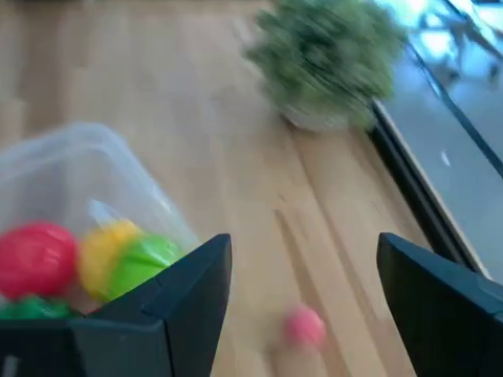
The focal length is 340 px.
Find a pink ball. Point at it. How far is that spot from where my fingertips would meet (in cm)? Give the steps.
Where the fingertips would meet: at (308, 248), depth ≈ 10.9 cm
Pink ball: at (304, 325), depth ≈ 24.5 cm
Ahead = object depth − fingertip depth = 24.5 − 10.9 = 13.6 cm
Right of the fingertips ≈ 1.0 cm
Down from the fingertips ≈ 7.9 cm
Distance = √(ahead² + right² + down²) = √(13.6² + 1.0² + 7.9²) = 15.8 cm
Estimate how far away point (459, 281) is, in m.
0.07
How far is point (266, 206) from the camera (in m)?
0.33
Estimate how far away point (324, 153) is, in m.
0.38
